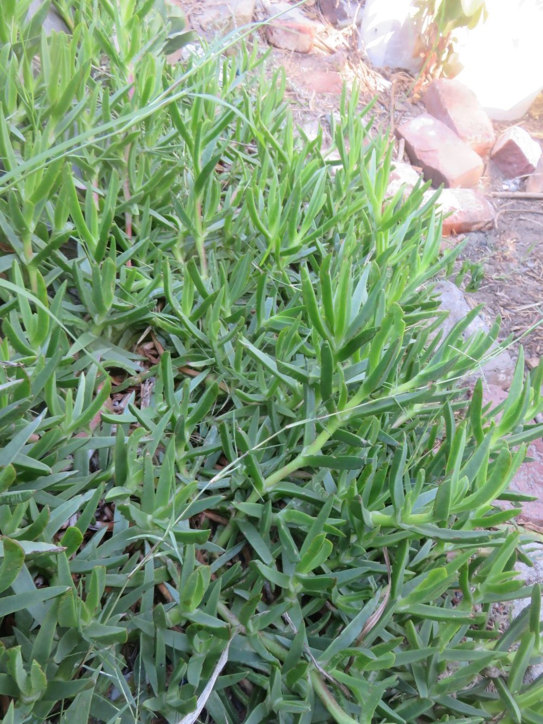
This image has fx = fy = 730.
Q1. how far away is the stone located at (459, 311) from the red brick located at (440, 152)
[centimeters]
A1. 51

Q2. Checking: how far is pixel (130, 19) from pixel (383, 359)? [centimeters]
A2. 48

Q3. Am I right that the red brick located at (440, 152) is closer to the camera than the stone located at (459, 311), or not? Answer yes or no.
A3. No.

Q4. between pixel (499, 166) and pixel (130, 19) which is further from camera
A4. pixel (499, 166)

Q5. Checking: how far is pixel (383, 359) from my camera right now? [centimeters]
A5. 60

